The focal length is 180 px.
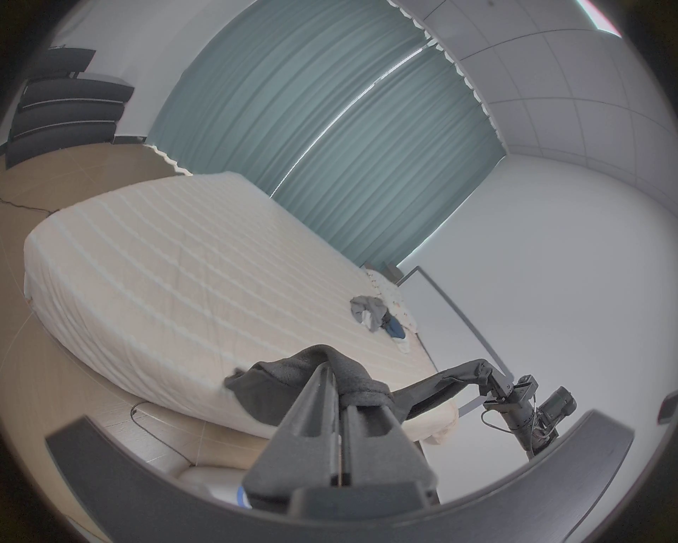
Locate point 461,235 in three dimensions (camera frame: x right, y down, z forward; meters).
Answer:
(1.349, -0.384, 1.752)

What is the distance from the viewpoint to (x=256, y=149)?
57.09 inches

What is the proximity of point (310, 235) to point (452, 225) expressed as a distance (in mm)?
1673

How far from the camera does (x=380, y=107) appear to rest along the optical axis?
1.373m

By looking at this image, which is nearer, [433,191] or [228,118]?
[228,118]

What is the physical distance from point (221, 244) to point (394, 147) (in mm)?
1822

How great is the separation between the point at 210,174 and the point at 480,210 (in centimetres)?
251.2

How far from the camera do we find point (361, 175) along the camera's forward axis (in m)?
1.717

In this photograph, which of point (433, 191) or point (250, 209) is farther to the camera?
point (433, 191)

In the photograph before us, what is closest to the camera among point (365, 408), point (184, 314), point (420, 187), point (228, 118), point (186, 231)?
point (365, 408)

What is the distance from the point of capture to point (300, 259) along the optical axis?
0.998 m

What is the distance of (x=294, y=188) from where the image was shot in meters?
1.701

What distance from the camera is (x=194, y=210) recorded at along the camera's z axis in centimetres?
57.8

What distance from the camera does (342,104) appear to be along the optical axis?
4.379ft

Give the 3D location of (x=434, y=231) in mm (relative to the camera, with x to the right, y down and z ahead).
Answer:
(1213, -496, 2121)

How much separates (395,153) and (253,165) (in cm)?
141.6

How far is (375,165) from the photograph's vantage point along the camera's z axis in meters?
1.675

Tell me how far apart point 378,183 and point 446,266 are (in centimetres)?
110.7

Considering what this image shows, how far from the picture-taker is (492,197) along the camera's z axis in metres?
1.618

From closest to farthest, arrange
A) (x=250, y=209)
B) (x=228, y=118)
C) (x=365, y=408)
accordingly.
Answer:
(x=365, y=408) → (x=250, y=209) → (x=228, y=118)

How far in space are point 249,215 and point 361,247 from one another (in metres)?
1.438

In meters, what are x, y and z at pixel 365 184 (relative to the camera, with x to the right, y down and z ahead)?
(0.285, -0.889, 1.769)
